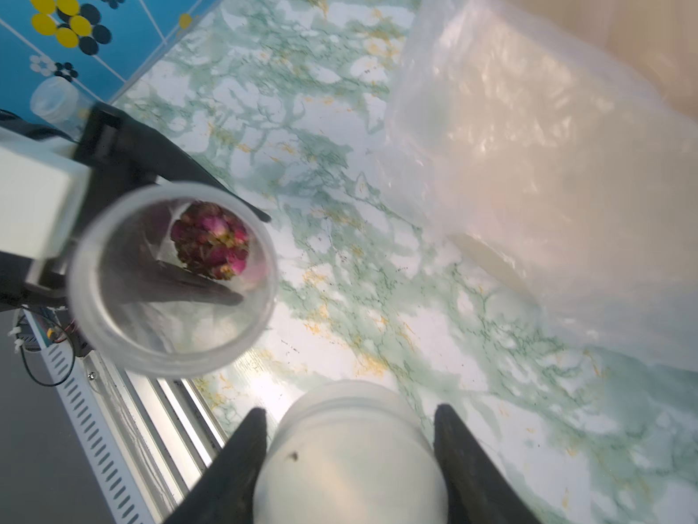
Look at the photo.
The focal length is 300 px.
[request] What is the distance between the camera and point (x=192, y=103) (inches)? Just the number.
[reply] 18.5
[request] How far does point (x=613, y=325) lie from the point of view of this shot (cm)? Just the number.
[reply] 14.0
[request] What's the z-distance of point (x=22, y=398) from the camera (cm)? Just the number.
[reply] 38.0
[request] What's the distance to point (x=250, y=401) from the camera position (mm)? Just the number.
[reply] 350
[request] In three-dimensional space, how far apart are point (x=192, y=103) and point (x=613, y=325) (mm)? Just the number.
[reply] 569
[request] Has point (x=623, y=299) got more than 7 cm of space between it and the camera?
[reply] yes
